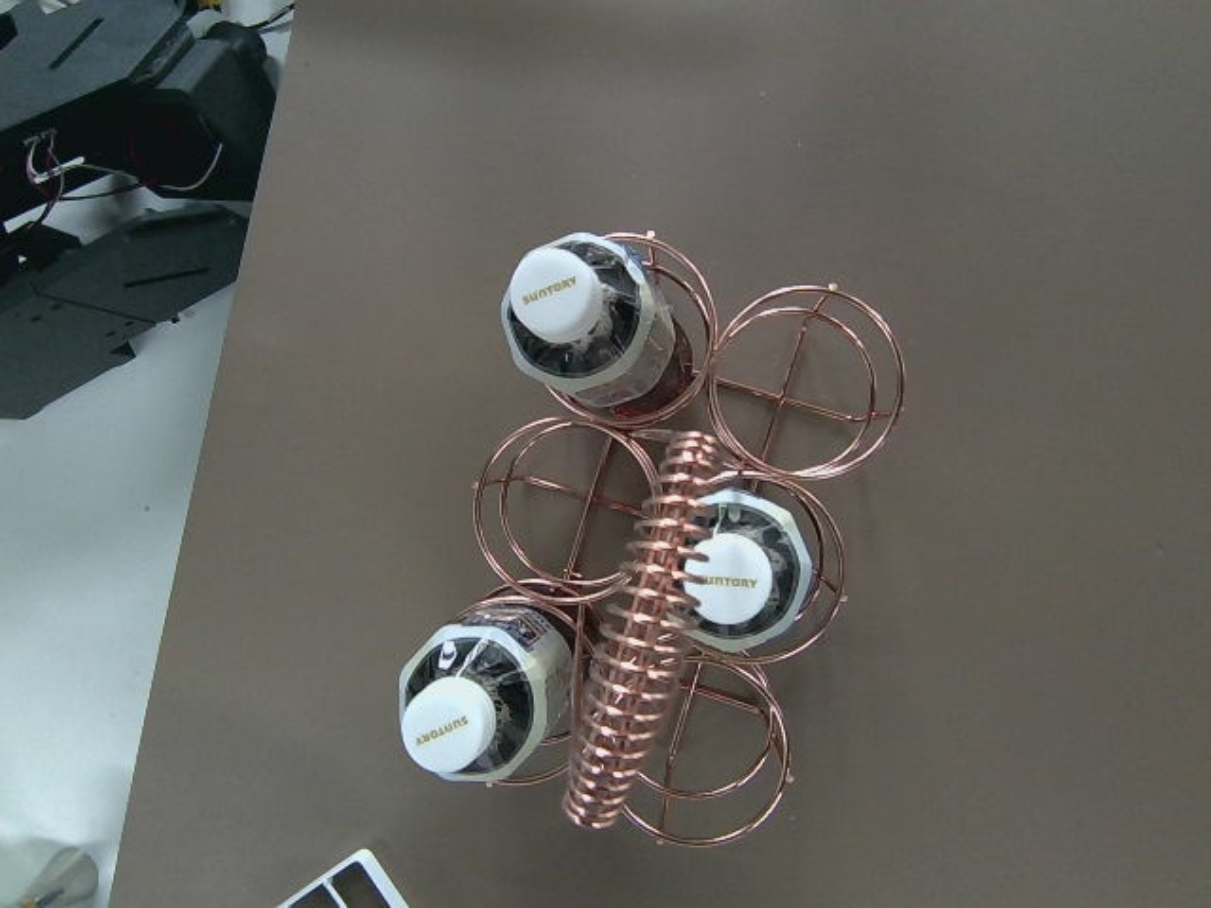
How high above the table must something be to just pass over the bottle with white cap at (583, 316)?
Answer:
209 millimetres
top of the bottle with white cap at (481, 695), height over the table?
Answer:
208 millimetres
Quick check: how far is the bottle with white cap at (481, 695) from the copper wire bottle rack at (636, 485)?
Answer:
218 millimetres
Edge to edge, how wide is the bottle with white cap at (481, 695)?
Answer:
61 millimetres
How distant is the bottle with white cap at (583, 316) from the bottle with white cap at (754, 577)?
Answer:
111 millimetres
